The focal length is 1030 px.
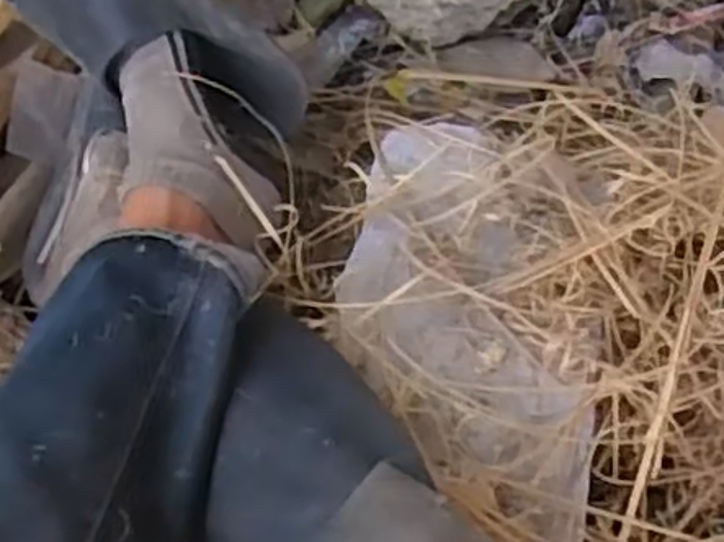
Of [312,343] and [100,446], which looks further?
[312,343]

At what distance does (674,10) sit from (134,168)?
2.000 feet

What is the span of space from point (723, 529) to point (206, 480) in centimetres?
35.4

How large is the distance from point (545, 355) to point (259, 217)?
22.7 centimetres

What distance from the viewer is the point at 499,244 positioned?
76.4 cm

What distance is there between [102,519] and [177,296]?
0.557ft

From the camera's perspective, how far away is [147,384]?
2.086 ft

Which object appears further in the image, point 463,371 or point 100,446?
point 463,371

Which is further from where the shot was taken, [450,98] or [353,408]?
[450,98]

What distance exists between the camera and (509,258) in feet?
2.435

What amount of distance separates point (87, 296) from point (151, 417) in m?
0.090

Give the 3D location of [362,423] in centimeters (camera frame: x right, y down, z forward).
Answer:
(0.0, 9.1, 61.9)

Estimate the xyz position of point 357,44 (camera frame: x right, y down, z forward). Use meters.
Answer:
(-0.005, -0.232, 1.043)

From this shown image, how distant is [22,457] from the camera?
0.557 metres

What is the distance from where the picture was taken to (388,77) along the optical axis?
40.31 inches

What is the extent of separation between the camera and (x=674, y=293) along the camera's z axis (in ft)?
2.423

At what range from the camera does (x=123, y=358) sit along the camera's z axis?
25.12 inches

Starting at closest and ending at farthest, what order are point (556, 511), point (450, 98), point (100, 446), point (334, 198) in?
point (100, 446)
point (556, 511)
point (334, 198)
point (450, 98)

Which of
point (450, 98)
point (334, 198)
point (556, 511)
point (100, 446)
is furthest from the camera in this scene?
point (450, 98)

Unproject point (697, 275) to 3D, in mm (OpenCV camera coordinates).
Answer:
(243, 3, 732)

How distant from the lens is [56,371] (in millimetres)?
609

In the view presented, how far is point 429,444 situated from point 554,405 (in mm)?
90

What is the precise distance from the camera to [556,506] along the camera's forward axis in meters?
0.673
